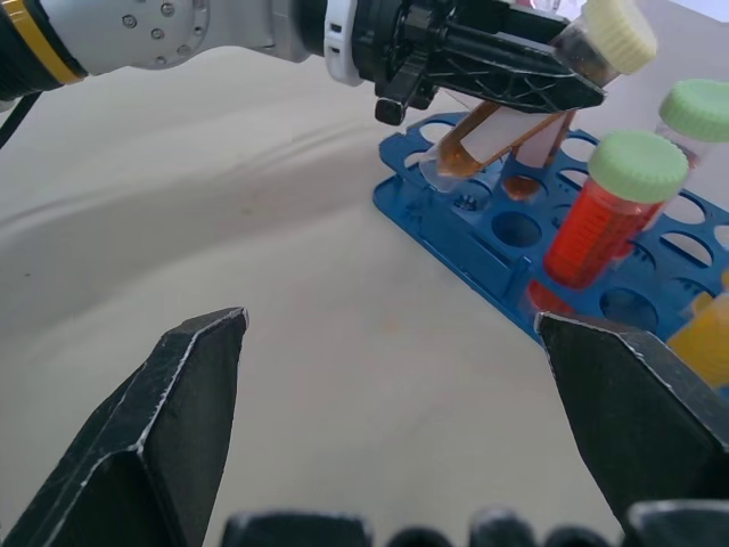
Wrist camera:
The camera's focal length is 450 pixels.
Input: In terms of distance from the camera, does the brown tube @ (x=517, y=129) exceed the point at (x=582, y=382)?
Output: yes
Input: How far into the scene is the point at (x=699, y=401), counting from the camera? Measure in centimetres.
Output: 6.1 cm
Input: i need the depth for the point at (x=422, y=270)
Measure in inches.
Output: 11.3 in
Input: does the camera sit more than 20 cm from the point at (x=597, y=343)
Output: no
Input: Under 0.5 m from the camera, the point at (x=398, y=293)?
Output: yes
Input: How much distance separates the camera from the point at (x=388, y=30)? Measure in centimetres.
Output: 19.2 cm
